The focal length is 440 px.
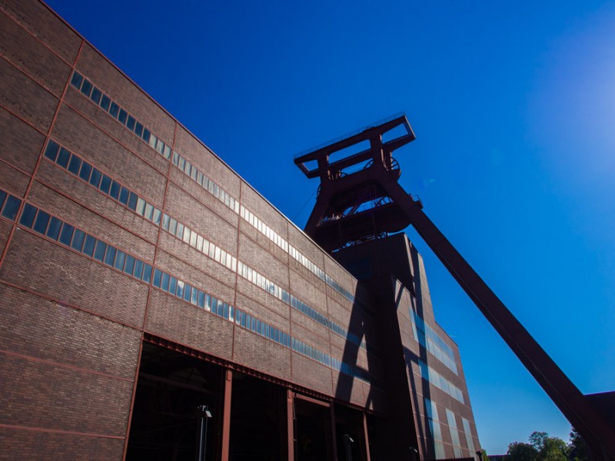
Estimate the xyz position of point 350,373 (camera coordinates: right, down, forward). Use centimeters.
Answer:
(344, 1134, 3453)

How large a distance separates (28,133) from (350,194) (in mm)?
41939

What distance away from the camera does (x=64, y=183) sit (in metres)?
16.7

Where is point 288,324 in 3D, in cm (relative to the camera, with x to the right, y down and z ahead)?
(-122, 609, 2825)

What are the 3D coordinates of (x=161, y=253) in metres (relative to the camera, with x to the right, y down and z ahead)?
(-6.74, 1.04, 20.09)

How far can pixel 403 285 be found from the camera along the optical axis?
47.9 meters

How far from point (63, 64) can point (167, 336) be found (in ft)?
40.8

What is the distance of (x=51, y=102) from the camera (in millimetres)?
17406

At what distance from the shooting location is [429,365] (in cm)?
4756

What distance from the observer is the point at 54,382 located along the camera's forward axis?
14.1m

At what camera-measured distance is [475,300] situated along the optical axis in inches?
1697

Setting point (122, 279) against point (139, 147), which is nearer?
point (122, 279)

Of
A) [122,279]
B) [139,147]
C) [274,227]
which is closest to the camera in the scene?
[122,279]

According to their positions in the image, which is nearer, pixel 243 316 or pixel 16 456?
pixel 16 456

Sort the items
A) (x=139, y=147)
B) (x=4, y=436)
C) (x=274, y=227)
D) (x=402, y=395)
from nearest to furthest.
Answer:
(x=4, y=436), (x=139, y=147), (x=274, y=227), (x=402, y=395)

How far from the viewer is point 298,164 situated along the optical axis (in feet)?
182

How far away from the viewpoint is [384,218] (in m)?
53.7

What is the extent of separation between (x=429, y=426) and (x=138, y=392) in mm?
28013

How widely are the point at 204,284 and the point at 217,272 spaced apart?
1342mm

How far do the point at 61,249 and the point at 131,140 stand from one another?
7.08 metres

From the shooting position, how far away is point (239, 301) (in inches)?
947

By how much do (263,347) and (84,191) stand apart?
12828 millimetres
